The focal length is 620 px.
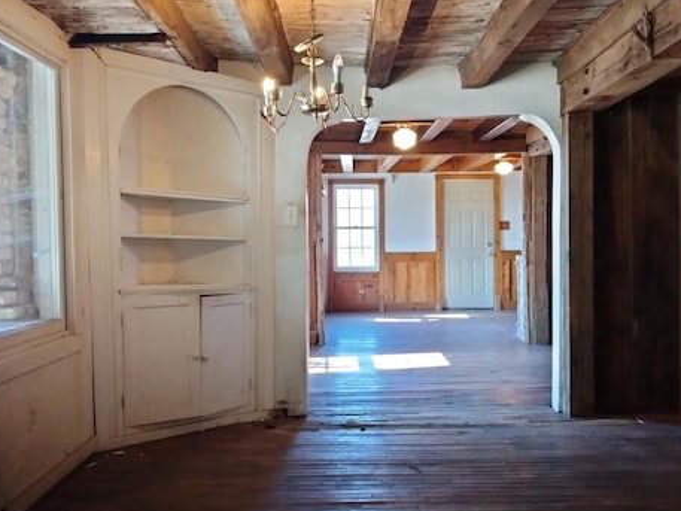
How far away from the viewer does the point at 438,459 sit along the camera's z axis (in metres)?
3.33

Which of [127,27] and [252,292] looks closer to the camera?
[127,27]

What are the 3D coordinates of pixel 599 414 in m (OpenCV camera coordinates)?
(1.74, 1.07, 4.08)

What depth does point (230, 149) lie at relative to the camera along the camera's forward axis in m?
4.15

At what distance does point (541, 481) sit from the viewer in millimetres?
2994

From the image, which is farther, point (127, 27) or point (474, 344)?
point (474, 344)

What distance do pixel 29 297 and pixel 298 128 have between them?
1.94 metres

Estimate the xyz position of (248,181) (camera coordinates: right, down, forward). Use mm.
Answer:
(-605, -490, 4082)

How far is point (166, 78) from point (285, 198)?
1043 millimetres

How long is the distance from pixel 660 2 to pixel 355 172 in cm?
743

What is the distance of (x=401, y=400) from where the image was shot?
15.0 feet

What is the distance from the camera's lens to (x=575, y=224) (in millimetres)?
3995

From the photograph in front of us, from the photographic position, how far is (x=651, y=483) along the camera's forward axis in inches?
116

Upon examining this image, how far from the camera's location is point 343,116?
424 cm

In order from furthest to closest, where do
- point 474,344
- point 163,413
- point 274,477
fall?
point 474,344, point 163,413, point 274,477

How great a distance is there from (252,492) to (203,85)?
95.1 inches

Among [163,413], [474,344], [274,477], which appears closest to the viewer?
[274,477]

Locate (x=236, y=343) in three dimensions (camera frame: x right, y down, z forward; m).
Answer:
(-0.67, 0.57, 4.02)

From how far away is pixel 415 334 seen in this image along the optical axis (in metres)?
7.73

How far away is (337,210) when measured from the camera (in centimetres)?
1053

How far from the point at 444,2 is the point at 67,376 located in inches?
106

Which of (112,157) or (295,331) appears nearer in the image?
(112,157)

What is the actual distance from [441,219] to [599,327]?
634 centimetres
